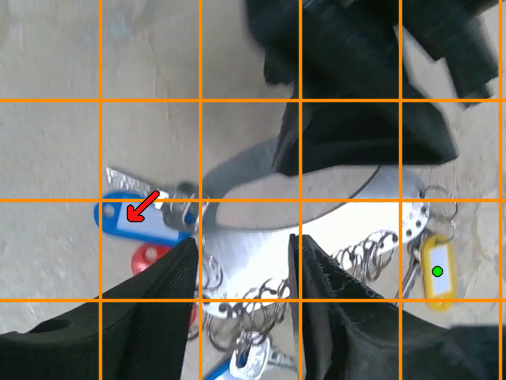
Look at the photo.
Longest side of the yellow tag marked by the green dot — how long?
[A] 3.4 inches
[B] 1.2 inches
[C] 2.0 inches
C
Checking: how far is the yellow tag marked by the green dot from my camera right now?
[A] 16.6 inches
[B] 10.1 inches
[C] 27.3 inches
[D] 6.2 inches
B
